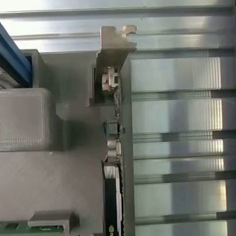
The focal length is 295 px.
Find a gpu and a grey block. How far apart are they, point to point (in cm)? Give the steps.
Gpu: pixel (113, 201), depth ≈ 20.0 cm
Grey block: pixel (20, 119), depth ≈ 13.2 cm
Gap across the image ≈ 6.4 cm
Depth gap = 20.0 − 13.2 = 6.8 cm
Straight-line distance = √(gap across the image² + depth gap²) = √(6.4² + 6.8²) = 9.3 cm
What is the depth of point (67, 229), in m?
0.251
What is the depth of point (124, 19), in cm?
27.9
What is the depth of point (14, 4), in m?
0.275
